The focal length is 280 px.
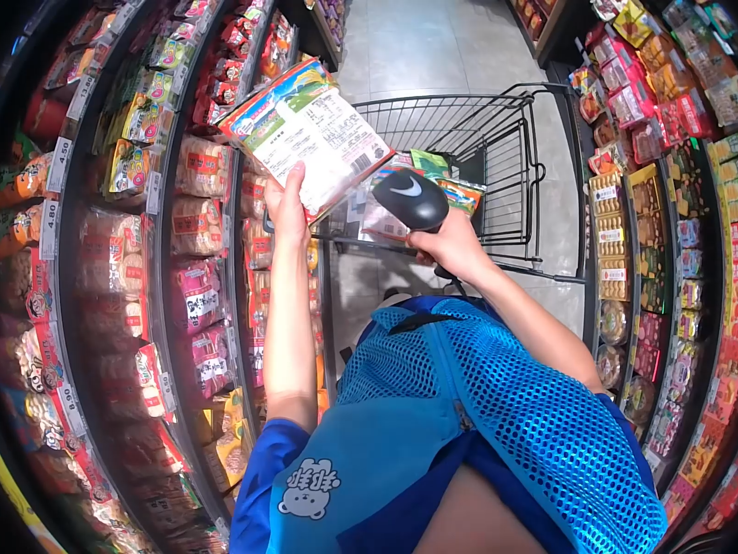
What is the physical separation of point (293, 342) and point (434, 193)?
0.274 m

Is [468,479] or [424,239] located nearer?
[468,479]

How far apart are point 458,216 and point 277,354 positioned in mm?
306

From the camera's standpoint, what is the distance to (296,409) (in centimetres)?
33.8

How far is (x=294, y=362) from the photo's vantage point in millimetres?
376

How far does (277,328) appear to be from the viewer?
377mm

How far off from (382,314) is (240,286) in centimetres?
51.0

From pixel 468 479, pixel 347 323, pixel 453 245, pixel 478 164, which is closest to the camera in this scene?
pixel 468 479

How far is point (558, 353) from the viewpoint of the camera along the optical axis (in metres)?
0.285

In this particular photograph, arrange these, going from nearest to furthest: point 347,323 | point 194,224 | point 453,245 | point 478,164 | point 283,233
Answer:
point 453,245, point 283,233, point 194,224, point 478,164, point 347,323

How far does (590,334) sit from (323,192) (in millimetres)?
1489

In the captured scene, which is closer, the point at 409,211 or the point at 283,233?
the point at 409,211

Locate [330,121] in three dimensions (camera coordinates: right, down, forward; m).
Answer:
(-0.057, -0.221, 0.356)

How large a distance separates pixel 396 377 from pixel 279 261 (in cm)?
22.2

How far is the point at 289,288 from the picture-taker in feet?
1.272

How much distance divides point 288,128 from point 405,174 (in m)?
0.176

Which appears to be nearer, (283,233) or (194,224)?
(283,233)

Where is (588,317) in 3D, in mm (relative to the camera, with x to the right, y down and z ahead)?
(1168, 224, 1162)

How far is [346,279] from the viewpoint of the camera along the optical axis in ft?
4.709

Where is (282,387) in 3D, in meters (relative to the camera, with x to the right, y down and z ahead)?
(-0.122, 0.154, 0.360)

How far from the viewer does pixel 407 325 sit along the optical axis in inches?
17.04

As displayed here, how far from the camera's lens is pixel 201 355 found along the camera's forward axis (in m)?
0.590

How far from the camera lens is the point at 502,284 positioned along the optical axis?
0.314 meters
